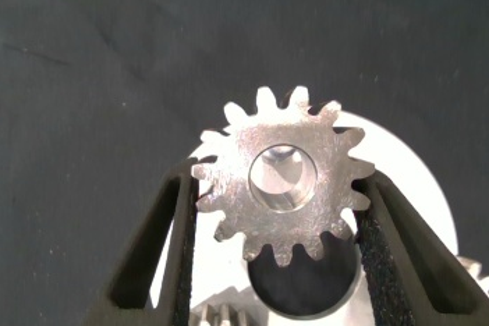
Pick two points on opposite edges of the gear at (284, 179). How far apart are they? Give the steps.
Physical size ≈ 3.7 cm
Edges: (270, 89), (295, 245)
Apparent size = √((295 - 270)² + (245 - 89)²) = 158 px
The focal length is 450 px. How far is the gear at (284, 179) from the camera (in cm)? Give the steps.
Distance = focal length × physical size / apparent size = 450 × 3.7 / 158 = 10.5 cm
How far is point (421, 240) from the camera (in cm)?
9.4
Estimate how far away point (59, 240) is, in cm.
20.3
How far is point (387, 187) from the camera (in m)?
0.105
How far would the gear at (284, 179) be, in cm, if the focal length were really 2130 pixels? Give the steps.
Distance = focal length × physical size / apparent size = 2130 × 3.7 / 158 = 49.9 cm
